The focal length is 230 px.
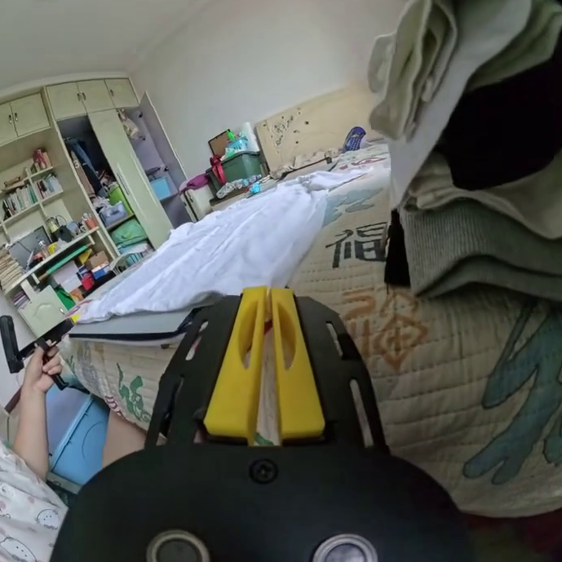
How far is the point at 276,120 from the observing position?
215.5cm

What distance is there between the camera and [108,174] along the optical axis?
2226mm

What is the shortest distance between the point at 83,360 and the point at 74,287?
2.420 m

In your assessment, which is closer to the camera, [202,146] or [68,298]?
[68,298]

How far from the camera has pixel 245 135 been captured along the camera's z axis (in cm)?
229.4

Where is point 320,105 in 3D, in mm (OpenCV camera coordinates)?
(419, -1759, 1923)

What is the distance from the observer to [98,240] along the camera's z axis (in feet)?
6.857

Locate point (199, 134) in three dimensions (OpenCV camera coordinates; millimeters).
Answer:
(-1009, -1886, 2490)

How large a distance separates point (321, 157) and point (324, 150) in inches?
6.95

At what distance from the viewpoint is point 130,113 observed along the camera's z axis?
91.84 inches

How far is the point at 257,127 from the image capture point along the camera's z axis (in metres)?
2.264

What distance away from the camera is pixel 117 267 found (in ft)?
6.826

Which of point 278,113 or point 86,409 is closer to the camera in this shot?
point 86,409

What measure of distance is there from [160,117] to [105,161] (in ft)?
3.181

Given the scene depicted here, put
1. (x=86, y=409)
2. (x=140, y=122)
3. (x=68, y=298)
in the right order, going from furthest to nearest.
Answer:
(x=140, y=122) → (x=68, y=298) → (x=86, y=409)

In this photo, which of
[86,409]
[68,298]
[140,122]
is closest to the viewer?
[86,409]

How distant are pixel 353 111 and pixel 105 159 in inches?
113.60

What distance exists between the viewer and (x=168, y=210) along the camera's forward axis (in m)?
3.014

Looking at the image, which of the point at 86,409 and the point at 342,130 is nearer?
the point at 86,409

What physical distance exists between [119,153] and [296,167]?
7.468 ft

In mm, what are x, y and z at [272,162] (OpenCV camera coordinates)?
(-88, -1309, 2366)

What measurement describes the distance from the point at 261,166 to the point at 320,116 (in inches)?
34.06

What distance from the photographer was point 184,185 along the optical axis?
2.490 m
